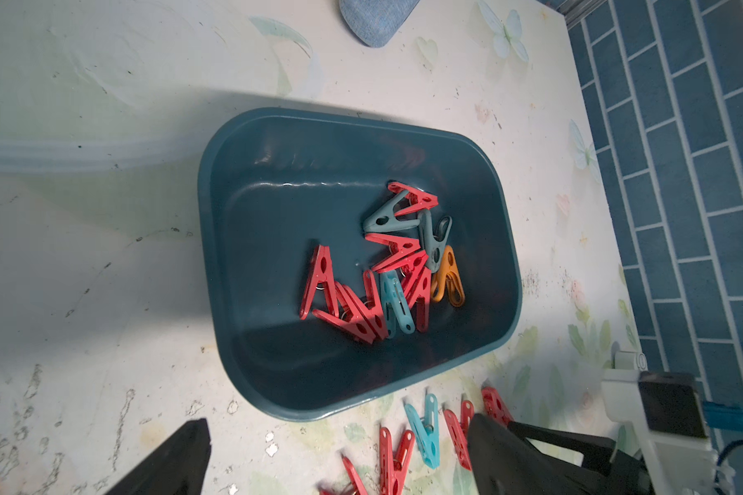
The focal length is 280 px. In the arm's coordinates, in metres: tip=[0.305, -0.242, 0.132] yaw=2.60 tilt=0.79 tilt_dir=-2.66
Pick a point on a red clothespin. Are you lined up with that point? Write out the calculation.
Red clothespin: pixel (320, 272)
Where the gripper would land, going straight down: (262, 367)
Error right in the picture ≈ 0.039 m
Error up in the picture ≈ 0.065 m
Picture right, in the arm's axes = (cos(yaw), sin(yaw)) = (cos(2.60), sin(2.60)) = (-0.857, 0.516)
Picture up, in the arm's axes = (-sin(yaw), cos(yaw)) = (-0.516, -0.857)
Move = error right × picture right + error up × picture up = 0.039 × (-0.857, 0.516) + 0.065 × (-0.516, -0.857) = (-0.067, -0.036) m
Target = tip + move = (0.305, -0.242) + (-0.067, -0.036) = (0.238, -0.278) m
Length of the move = √((-0.067)² + (-0.036)²) = 0.076 m
Lined up (within 0.02 m)? 0.076 ≥ 0.02, so no
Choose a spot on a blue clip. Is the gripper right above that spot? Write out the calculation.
Blue clip: pixel (392, 300)
Where the gripper would land, going straight down: (262, 367)
Error right in the picture ≈ 0.103 m
Error up in the picture ≈ 0.046 m
Picture right, in the arm's axes = (cos(yaw), sin(yaw)) = (cos(2.60), sin(2.60)) = (-0.857, 0.516)
Picture up, in the arm's axes = (-sin(yaw), cos(yaw)) = (-0.516, -0.857)
Move = error right × picture right + error up × picture up = 0.103 × (-0.857, 0.516) + 0.046 × (-0.516, -0.857) = (-0.112, 0.014) m
Target = tip + move = (0.305, -0.242) + (-0.112, 0.014) = (0.193, -0.228) m
Length of the move = √((-0.112)² + 0.014²) = 0.113 m
Lined up (within 0.02 m)? 0.113 ≥ 0.02, so no
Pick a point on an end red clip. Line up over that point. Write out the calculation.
End red clip: pixel (458, 427)
Where the gripper would land, going straight down: (262, 367)
Error right in the picture ≈ 0.183 m
Error up in the picture ≈ -0.062 m
Picture right, in the arm's axes = (cos(yaw), sin(yaw)) = (cos(2.60), sin(2.60)) = (-0.857, 0.516)
Picture up, in the arm's axes = (-sin(yaw), cos(yaw)) = (-0.516, -0.857)
Move = error right × picture right + error up × picture up = 0.183 × (-0.857, 0.516) + (-0.062) × (-0.516, -0.857) = (-0.125, 0.148) m
Target = tip + move = (0.305, -0.242) + (-0.125, 0.148) = (0.180, -0.094) m
Length of the move = √((-0.125)² + 0.148²) = 0.194 m
Already lined up (within 0.02 m)? 0.194 ≥ 0.02, so no
